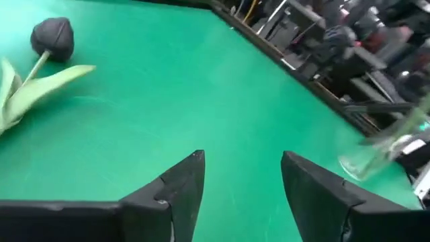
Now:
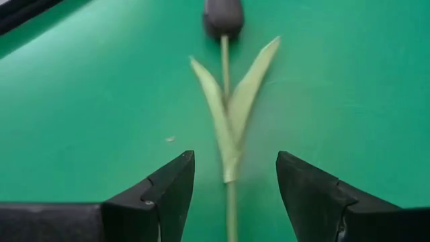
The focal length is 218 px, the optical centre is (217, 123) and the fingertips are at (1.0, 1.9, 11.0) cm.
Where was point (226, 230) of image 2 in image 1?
out of view
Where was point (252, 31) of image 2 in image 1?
[81, 63]
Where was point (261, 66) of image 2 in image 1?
[68, 76]
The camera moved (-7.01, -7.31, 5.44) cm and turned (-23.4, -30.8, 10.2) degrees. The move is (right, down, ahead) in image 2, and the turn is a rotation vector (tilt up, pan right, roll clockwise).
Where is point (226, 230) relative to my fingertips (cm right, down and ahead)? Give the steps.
Match in image 1: out of view, so can't triangulate
Depth by eye ~ 13.7 cm
Right of the camera = (x - centre x) * depth / focal length = (226 - 217) * 13.7 / 218 = 0.6 cm
Down from the camera = (y - centre y) * depth / focal length = (230 - 123) * 13.7 / 218 = 6.7 cm
Offset = (right, down, depth) - fingertips = (0.6, 6.7, 13.7) - (1.0, 1.9, 11.0) = (-0.4, 4.8, 2.7) cm
Between the fingers? no
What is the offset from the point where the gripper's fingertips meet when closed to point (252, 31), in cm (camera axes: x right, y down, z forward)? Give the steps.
Match in image 1: (81, 63)
Lens distortion: small
Corrected for the turn = (81, 63) rotated by (23.4, 30.8, -10.2) degrees = (187, -12)
Disparity in x = 187 - 252 = -65 px
Pixels from centre = 187 - 217 = -30 px
Depth = (focal length * move right - pixels from centre * move ahead) / disparity = (218 * (-7.01) - (-30) * 5.44) / (-65) = (-1528.18 - (-163.2)) / (-65) = -1364.98 / (-65) = 21.0 cm
Right of the camera = (x - centre x) * depth / focal length = (252 - 217) * 21.0 / 218 = 3.4 cm
Down from the camera = (y - centre y) * depth / focal length = (31 - 123) * 21.0 / 218 = -8.9 cm
Offset = (right, down, depth) - fingertips = (3.4, -8.9, 21.0) - (1.0, 1.9, 11.0) = (2.4, -10.8, 10.0) cm
Between the fingers? no
